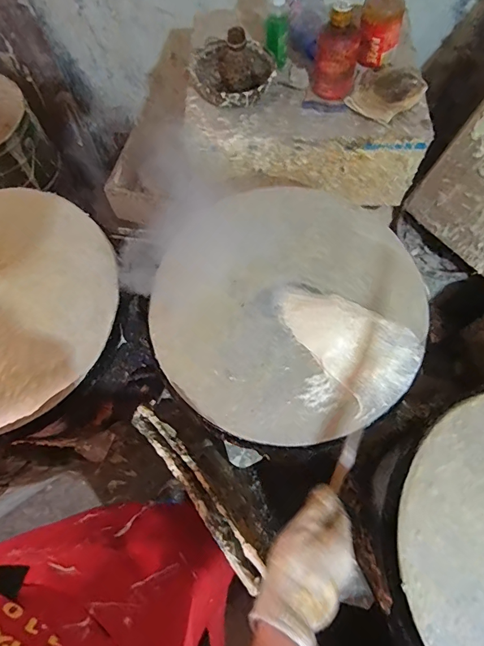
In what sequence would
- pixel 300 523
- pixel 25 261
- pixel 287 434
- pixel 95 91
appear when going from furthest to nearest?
pixel 95 91 > pixel 25 261 > pixel 287 434 > pixel 300 523

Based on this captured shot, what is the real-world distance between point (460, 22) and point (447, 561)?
134.3cm

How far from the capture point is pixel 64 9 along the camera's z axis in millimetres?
1146

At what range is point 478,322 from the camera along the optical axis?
1.133 metres

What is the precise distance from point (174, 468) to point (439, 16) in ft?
4.441

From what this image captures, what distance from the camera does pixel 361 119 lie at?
2.310 ft

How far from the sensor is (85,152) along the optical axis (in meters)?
1.643

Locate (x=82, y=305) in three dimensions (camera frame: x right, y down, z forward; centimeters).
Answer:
(-23.3, -2.5, 58.7)

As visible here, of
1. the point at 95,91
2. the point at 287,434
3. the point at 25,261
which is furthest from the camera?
the point at 95,91

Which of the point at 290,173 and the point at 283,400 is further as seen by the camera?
the point at 290,173

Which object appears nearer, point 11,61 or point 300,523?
point 300,523

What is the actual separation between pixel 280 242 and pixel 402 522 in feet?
1.263

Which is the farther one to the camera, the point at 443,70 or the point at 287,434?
the point at 443,70

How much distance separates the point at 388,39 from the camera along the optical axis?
0.702 meters

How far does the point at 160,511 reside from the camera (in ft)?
2.400

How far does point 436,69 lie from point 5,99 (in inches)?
53.13

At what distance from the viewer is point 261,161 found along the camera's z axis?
2.421 feet

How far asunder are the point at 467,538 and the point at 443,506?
38mm

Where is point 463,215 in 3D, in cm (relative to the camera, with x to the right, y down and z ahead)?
(55.5, -26.8, 100.5)

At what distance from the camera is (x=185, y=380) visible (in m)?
0.537

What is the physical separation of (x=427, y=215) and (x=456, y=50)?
0.543 metres

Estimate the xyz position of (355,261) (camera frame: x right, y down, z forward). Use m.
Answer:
(0.163, -0.088, 0.577)

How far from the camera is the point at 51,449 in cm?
107.3
